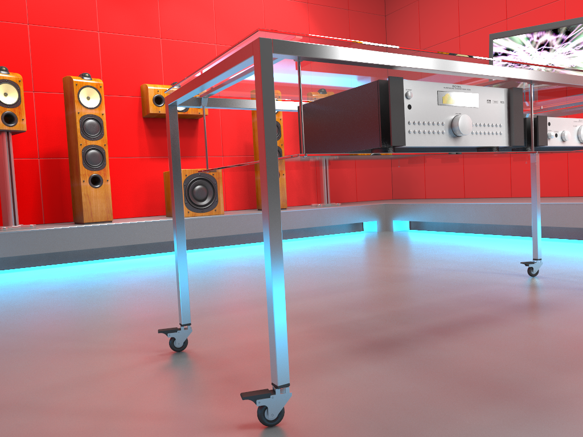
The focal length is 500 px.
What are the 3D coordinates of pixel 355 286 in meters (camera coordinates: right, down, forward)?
(0.27, 0.28, 2.11)

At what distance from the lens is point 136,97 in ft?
13.7

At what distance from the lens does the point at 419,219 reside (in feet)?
13.7

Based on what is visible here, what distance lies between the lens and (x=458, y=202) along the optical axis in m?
3.81

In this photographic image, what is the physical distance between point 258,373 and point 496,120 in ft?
2.71

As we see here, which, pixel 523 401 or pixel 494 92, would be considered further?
pixel 494 92

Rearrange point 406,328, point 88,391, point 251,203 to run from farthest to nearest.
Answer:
point 251,203
point 406,328
point 88,391

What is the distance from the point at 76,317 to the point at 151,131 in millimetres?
2713

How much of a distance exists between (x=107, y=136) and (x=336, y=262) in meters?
2.33

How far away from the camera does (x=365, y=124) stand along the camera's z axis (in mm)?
1110

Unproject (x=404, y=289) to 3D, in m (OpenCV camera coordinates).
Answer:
(0.45, 0.28, 2.00)

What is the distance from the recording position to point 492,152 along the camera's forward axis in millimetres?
1165

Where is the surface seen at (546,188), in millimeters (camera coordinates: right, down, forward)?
(2038, -244, 4039)

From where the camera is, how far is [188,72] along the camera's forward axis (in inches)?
173

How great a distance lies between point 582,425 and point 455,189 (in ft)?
13.7

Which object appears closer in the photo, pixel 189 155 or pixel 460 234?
pixel 460 234

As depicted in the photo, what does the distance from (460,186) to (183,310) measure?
156 inches

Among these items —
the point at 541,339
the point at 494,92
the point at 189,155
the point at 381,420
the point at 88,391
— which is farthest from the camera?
the point at 189,155

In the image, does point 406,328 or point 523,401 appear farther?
point 406,328

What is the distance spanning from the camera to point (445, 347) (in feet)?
4.18

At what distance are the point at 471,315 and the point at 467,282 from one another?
0.54 m

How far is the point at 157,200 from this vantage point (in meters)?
4.29

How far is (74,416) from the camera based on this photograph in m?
0.98
